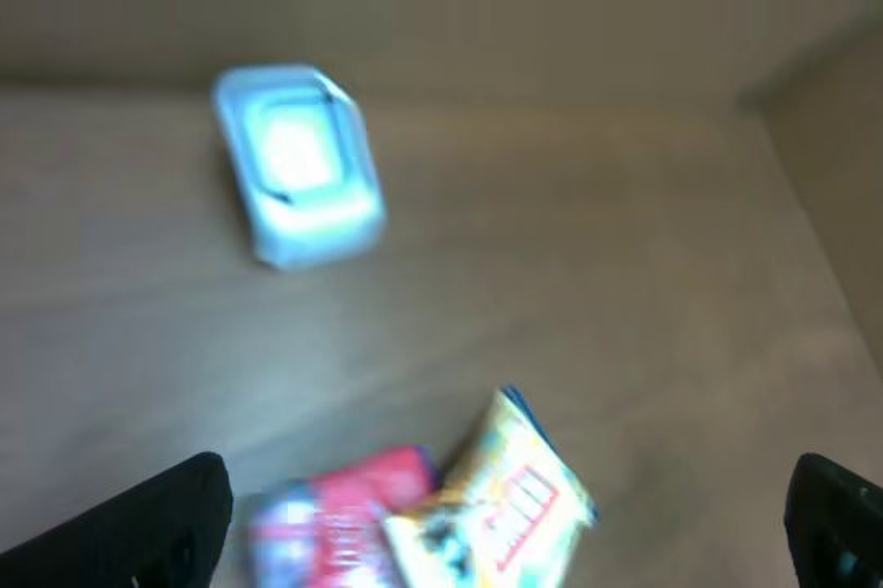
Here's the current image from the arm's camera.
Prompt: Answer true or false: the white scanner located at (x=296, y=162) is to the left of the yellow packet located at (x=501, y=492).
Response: true

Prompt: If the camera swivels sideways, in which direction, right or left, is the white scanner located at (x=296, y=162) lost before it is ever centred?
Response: right

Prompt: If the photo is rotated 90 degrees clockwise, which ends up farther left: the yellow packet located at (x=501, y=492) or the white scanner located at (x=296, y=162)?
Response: the yellow packet

